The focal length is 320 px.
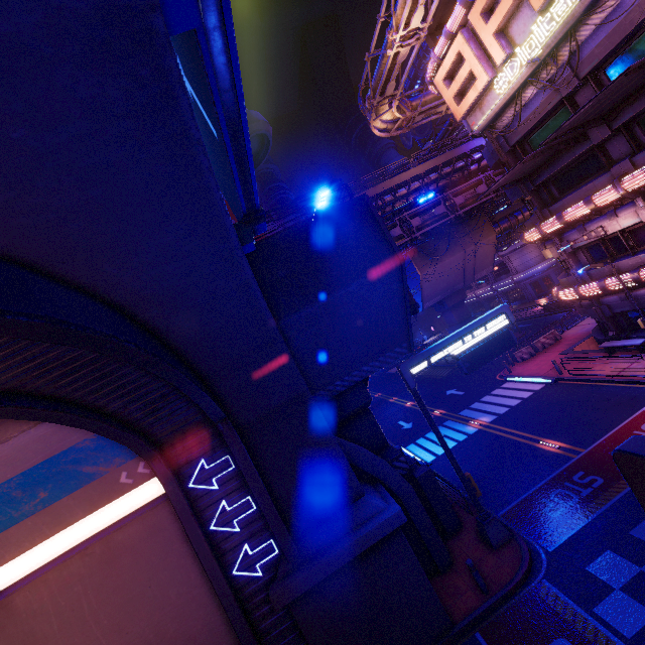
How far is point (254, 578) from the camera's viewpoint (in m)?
9.59

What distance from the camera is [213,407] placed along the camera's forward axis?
367 inches

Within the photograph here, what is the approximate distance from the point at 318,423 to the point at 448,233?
87.8 feet

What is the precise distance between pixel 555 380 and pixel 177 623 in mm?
23490

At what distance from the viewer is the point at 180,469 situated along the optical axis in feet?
32.1

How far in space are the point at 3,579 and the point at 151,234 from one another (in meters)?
11.8

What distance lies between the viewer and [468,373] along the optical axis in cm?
1259

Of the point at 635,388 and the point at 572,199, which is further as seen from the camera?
the point at 572,199

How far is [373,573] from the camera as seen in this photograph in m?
9.67

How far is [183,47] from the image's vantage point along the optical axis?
13.0 feet

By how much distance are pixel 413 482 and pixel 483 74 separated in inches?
875

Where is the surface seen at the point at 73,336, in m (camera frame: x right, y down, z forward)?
(-3.45, 0.19, 4.46)

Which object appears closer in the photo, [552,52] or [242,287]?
[242,287]

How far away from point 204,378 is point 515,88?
22.2 meters

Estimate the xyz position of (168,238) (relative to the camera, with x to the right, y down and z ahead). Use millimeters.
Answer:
(-2360, -1292, 4953)

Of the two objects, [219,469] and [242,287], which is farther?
[219,469]

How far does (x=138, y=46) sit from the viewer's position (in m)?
2.25

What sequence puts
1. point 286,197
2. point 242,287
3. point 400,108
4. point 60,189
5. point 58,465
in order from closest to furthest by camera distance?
point 60,189 < point 242,287 < point 58,465 < point 400,108 < point 286,197

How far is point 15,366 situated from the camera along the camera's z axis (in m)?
4.97

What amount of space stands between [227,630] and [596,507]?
1287cm

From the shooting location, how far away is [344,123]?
2778 inches

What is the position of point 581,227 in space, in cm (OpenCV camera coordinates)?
(1553, -572, 1938)

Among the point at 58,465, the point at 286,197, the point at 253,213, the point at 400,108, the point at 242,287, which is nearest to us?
the point at 253,213
